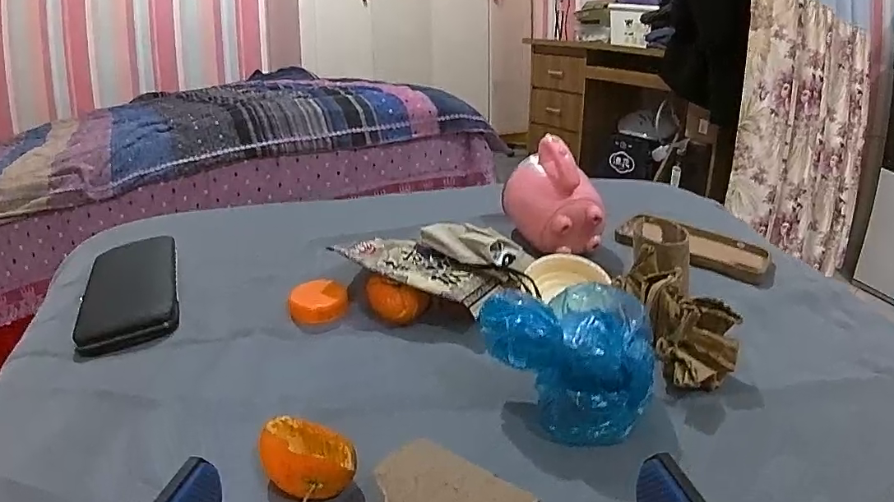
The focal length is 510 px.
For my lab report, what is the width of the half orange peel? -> 4.2 centimetres
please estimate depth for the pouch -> 34.2 centimetres
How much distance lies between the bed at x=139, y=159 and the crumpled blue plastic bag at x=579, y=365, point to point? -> 109.8 centimetres
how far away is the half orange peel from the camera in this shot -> 19.6 centimetres
